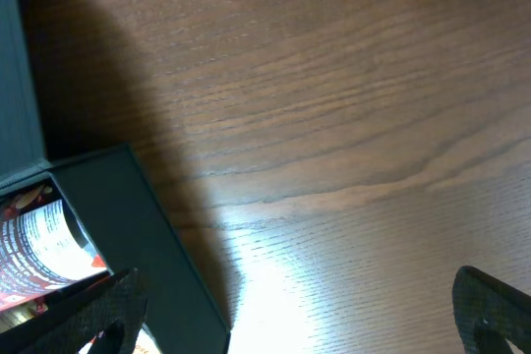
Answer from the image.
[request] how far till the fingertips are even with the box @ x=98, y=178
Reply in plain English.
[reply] About 0.098 metres, forward only.
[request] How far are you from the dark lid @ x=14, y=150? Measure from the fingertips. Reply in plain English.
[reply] Roughly 0.161 metres.
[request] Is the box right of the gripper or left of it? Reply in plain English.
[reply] Confirmed: left.
